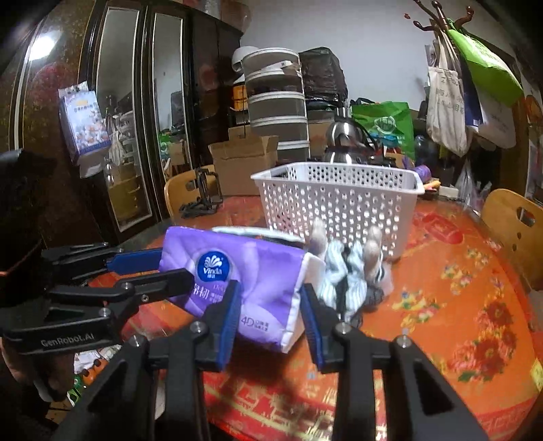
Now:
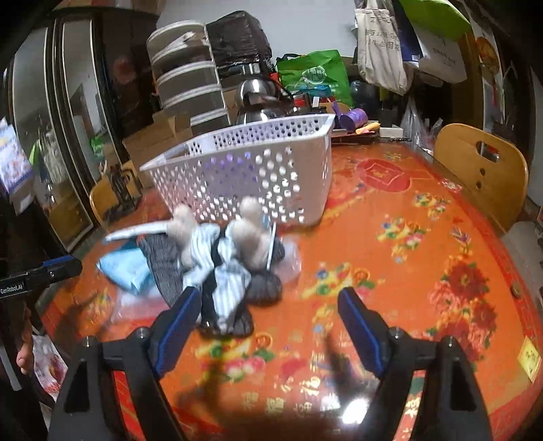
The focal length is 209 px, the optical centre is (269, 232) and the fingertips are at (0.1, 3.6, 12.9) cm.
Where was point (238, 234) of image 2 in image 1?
[372, 251]
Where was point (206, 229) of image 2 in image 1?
[338, 243]
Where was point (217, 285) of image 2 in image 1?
[349, 286]
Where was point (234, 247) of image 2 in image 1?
[362, 260]
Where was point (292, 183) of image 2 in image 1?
[380, 223]
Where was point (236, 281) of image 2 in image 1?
[364, 285]
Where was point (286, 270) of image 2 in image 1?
[385, 287]
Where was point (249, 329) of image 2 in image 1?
[360, 325]
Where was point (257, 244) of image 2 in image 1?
[375, 262]
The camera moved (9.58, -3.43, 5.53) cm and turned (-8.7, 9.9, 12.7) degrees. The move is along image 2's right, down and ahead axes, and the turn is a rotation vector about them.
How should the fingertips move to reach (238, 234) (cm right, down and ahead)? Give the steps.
Same point in image 1: (372, 251)
Lens distortion: too large to triangulate
Depth ≈ 16.6 cm
Right of the camera = (x - centre x) × depth / focal length = (238 - 269) × 16.6 / 209 = -2.5 cm
Down from the camera = (y - centre y) × depth / focal length = (234 - 232) × 16.6 / 209 = 0.2 cm
From the fingertips = (right, down, depth) - fingertips = (-2.5, 0.2, 16.6) - (0.1, 3.6, 12.9) = (-2.6, -3.4, 3.7) cm
Is that point where the fingertips would close? no
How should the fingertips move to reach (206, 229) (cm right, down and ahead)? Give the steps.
Same point in image 1: (338, 243)
Lens distortion: small
Without the rotation = (338, 243) rotated by (8.7, -9.9, -12.7) degrees = (298, 200)
Disparity in x = 298 - 206 = 92 px
Pixels from centre = 298 - 269 = 29 px
Depth = (focal length × move right - pixels from centre × move ahead) / disparity = (209 × 9.58 - 29 × 5.53) / 92 = (2002.22 - 160.37) / 92 = 1841.85 / 92 = 20.0 cm
Right of the camera ≈ -6.2 cm
Down from the camera ≈ -0.3 cm
From the fingertips = (right, down, depth) - fingertips = (-6.2, -0.3, 20.0) - (0.1, 3.6, 12.9) = (-6.3, -3.9, 7.1) cm
Is that point where the fingertips would close? no
